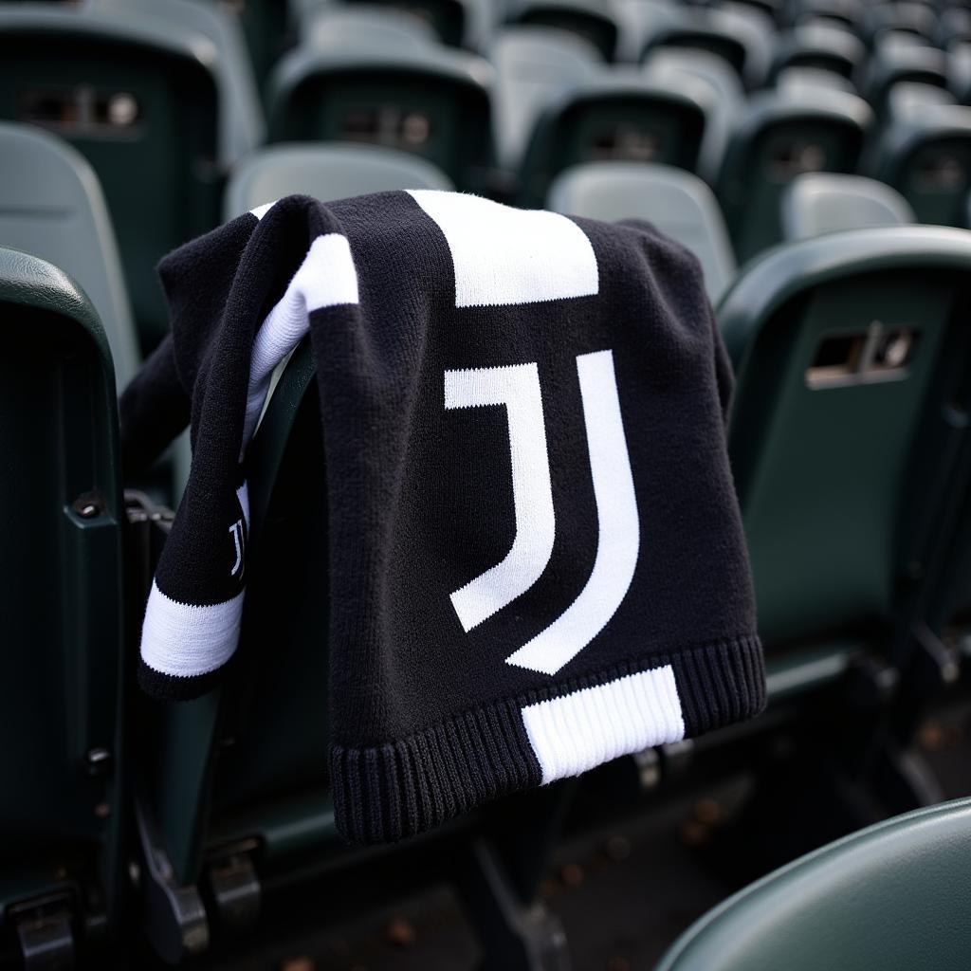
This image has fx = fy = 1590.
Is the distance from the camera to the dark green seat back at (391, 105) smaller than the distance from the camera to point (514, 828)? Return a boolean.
False
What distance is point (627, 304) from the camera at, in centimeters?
About 146.8 centimeters.
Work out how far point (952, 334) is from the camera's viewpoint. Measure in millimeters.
About 1872 millimeters.
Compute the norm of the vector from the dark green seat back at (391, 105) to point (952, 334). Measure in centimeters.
About 145.2 centimeters.
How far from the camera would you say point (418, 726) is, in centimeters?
About 137.4 centimeters.
